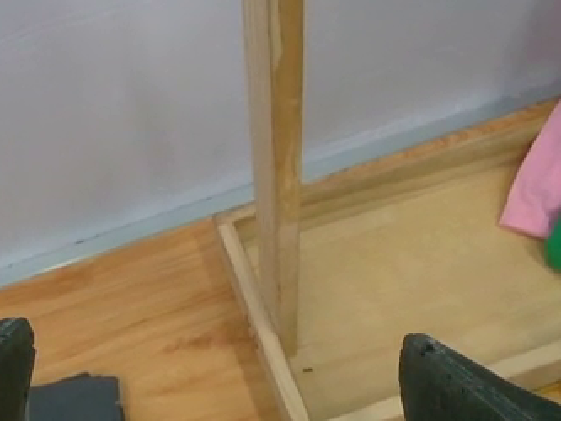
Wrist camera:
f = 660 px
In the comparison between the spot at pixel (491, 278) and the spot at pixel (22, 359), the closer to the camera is the spot at pixel (22, 359).
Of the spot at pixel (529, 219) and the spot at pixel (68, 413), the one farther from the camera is the spot at pixel (529, 219).
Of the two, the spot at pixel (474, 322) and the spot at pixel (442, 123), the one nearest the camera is the spot at pixel (474, 322).
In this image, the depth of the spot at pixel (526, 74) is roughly 79.1 cm.
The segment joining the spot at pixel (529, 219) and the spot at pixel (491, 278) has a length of 7.2 cm.
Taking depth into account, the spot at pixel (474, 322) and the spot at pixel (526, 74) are 33.7 cm apart.
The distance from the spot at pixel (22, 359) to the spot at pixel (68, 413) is 41.9 cm.
